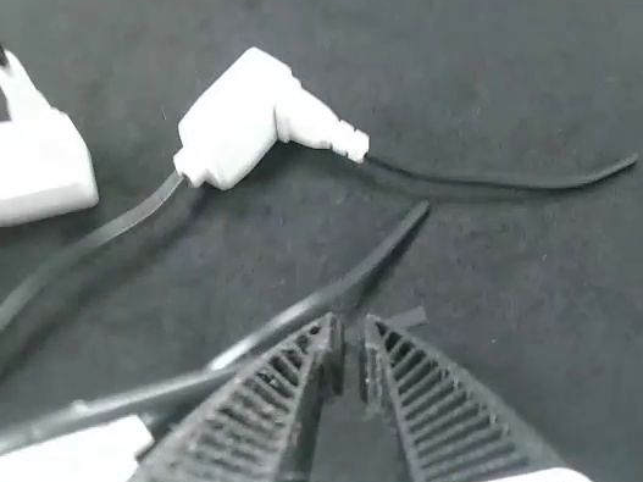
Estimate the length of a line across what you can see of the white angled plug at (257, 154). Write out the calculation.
True size ≈ 4.9 cm
Edges: (229, 188), (310, 94)
Size in pixels = sqrt((310 - 229)^2 + (188 - 94)^2) = 124 px
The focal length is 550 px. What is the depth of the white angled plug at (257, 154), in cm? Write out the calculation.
Distance = focal length * true size / size in pixels = 550 * 4.9 / 124 = 21.7 cm
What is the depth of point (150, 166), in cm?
21.3
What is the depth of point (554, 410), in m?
0.188
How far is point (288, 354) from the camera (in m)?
0.114
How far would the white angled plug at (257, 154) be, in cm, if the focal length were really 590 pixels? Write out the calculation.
Distance = focal length * true size / size in pixels = 590 * 4.9 / 124 = 23.3 cm
